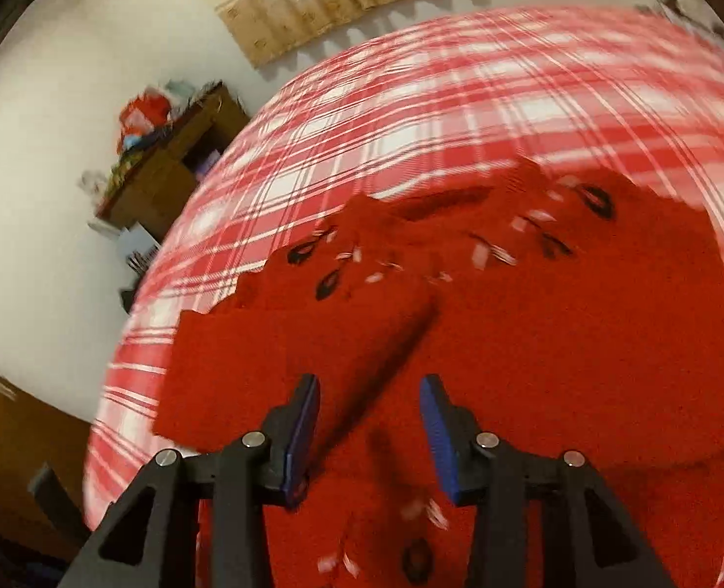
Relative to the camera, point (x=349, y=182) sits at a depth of twenty-nine centimetres.
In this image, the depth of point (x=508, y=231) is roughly seventeen centimetres.
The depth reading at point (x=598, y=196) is fourteen centimetres.
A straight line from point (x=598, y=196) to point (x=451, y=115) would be nineteen centimetres long.
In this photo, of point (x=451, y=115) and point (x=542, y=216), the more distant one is point (x=451, y=115).
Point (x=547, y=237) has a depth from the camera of sixteen centimetres.
